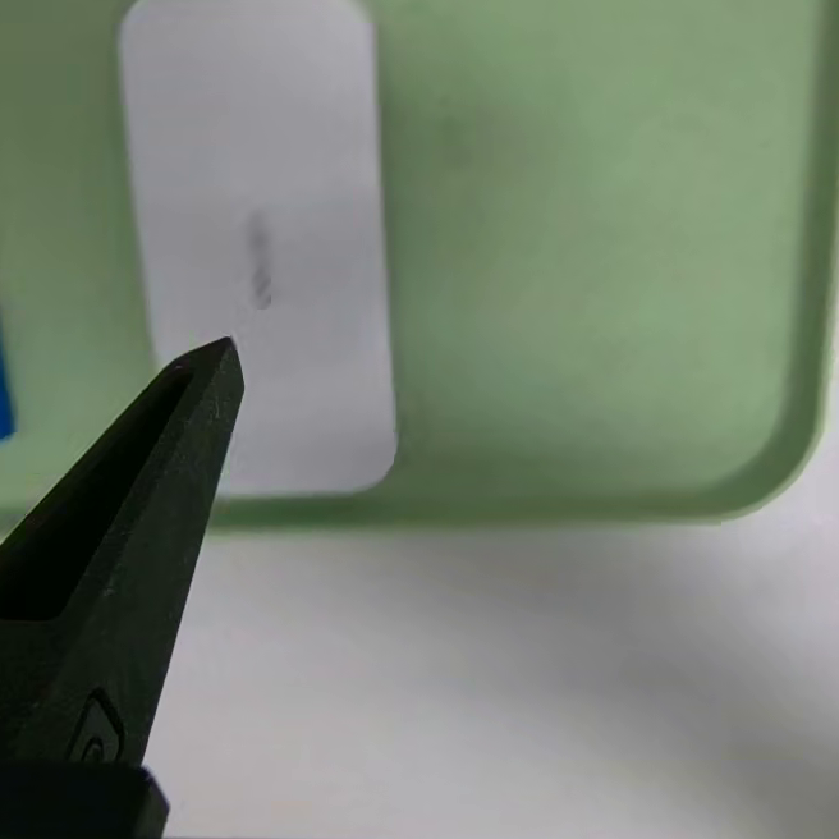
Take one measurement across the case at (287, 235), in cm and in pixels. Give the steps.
Real size ≈ 6.1 cm
Opposite edges: (138, 244), (384, 230)
Apparent size = √((384 − 138)² + (244 − 230)²) = 246 px
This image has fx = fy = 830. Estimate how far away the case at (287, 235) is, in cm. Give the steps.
Distance = focal length × real size / apparent size = 830 × 6.1 / 246 = 20.6 cm
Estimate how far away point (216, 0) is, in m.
0.194
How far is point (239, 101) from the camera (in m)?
0.197
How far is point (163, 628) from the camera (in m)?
0.090
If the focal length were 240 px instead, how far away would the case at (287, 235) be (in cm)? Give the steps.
Distance = focal length × real size / apparent size = 240 × 6.1 / 246 = 6.0 cm
